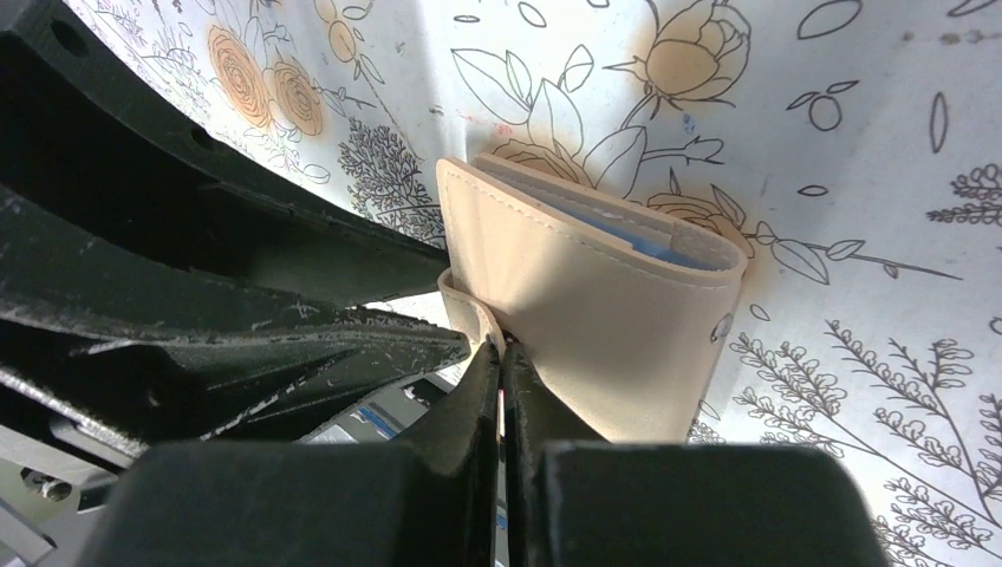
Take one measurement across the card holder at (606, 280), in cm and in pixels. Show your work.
Actual span ≈ 7.6 cm
Edge pixels: (451, 263), (718, 354)
Span in the image = √((718 − 451)² + (354 − 263)²) = 282 px
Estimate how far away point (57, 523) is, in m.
0.759
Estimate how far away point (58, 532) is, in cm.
76.0
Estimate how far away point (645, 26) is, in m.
0.092
